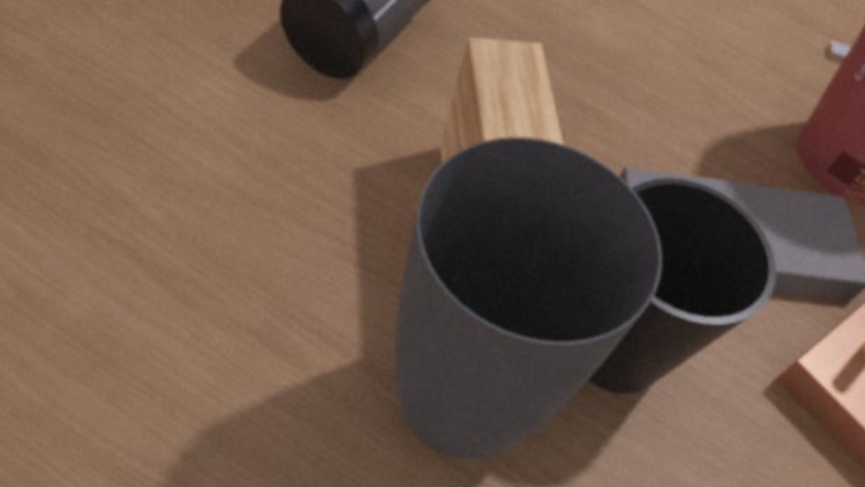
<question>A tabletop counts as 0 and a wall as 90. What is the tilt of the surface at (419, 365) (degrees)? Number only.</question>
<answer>87</answer>
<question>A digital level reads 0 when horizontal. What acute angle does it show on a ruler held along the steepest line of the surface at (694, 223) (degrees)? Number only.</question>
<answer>83</answer>
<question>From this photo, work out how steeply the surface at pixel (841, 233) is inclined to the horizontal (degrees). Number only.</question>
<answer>0</answer>
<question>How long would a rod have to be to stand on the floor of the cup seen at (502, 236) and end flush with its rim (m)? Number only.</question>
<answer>0.13</answer>
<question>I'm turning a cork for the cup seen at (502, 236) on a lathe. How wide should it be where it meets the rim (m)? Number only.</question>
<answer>0.08</answer>
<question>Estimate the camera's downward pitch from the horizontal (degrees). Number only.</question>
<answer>54</answer>
